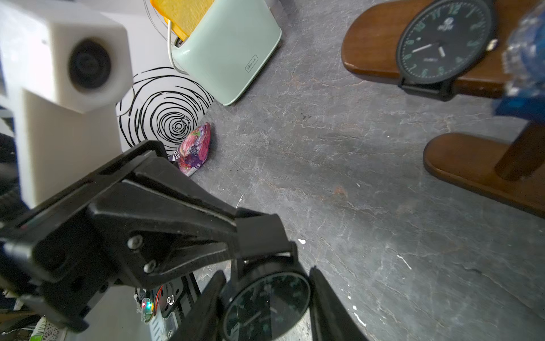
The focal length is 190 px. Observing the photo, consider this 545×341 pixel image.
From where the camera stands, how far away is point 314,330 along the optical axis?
3.33 inches

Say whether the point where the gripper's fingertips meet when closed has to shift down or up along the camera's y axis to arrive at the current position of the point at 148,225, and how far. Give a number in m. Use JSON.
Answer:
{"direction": "up", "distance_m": 0.025}

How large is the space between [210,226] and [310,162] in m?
0.23

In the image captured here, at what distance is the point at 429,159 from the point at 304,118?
0.636 feet

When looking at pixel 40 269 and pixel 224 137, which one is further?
pixel 224 137

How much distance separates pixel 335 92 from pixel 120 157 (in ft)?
1.04

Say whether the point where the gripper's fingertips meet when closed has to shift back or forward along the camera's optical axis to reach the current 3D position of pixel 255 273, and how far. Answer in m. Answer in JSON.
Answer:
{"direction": "back", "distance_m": 0.019}

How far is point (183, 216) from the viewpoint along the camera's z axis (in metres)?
0.10

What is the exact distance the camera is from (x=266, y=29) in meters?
0.43

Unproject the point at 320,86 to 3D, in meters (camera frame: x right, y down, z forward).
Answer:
(0.099, -0.145, 0.354)

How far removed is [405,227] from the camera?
0.679 feet

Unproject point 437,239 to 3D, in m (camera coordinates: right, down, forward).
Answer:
(0.170, 0.065, 0.189)

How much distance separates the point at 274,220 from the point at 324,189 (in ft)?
0.65

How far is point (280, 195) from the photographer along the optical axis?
1.034ft

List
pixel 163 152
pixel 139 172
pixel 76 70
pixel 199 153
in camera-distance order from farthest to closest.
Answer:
1. pixel 199 153
2. pixel 163 152
3. pixel 139 172
4. pixel 76 70

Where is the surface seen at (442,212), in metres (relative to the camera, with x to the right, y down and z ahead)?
(0.180, 0.041, 0.195)

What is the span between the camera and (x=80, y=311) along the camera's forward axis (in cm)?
9.7

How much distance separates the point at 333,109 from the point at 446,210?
0.20 meters

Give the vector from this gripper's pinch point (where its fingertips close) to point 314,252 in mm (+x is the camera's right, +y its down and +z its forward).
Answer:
(63, 51, 156)

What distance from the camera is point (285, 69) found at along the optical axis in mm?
435

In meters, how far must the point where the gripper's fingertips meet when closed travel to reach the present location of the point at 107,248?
0.09

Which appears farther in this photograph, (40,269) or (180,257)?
(180,257)

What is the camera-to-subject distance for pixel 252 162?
0.38m

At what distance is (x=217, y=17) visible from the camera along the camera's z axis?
371 mm

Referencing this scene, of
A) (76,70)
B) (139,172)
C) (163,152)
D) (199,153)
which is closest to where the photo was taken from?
(76,70)

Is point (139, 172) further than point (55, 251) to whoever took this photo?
Yes

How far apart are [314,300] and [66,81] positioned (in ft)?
0.41
